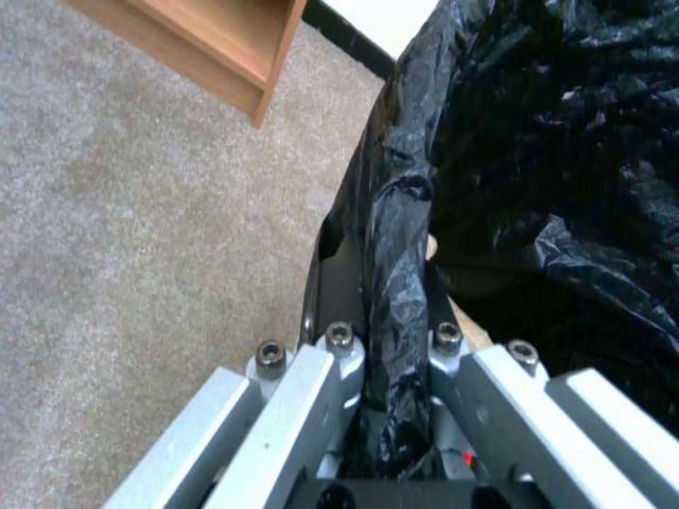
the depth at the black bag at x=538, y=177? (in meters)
0.202 meters
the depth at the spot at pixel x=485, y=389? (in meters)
0.079 meters
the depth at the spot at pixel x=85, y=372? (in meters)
0.317 meters
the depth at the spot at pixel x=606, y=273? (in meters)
0.198 meters
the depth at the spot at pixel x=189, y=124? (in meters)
0.491 meters
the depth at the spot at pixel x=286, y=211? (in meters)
0.519 meters
